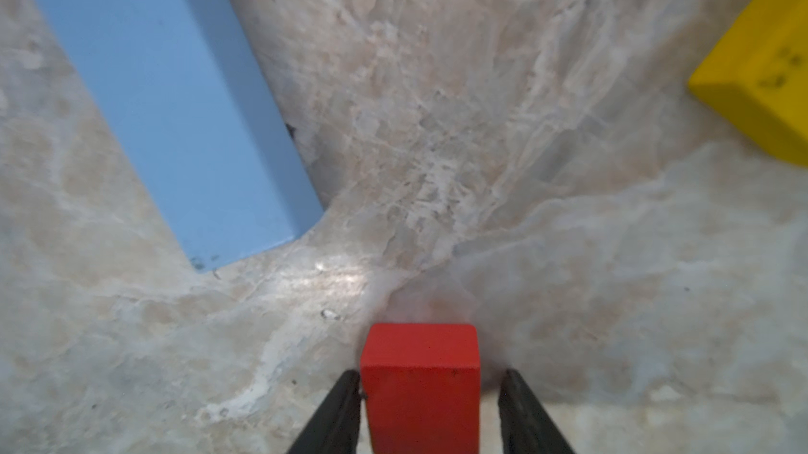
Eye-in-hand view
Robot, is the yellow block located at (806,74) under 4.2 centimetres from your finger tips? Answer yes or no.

no

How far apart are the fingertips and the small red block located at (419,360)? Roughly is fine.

approx. 2 centimetres

